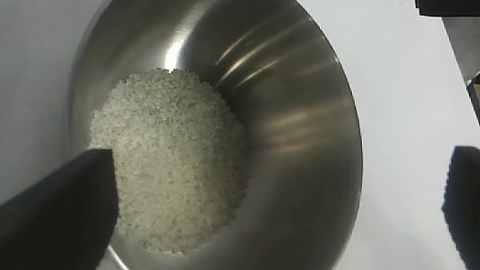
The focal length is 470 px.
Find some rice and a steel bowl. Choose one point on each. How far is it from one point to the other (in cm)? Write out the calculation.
Rice: at (174, 135), depth ≈ 35.9 cm
Steel bowl: at (206, 16), depth ≈ 36.1 cm
Gap across the image ≈ 9.4 cm
Depth gap = 36.1 − 35.9 = 0.2 cm
Distance = √(gap across the image² + depth gap²) = √(9.4² + 0.2²) = 9.4 cm
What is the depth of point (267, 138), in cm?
39.0
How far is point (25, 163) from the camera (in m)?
0.295
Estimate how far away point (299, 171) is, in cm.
37.1
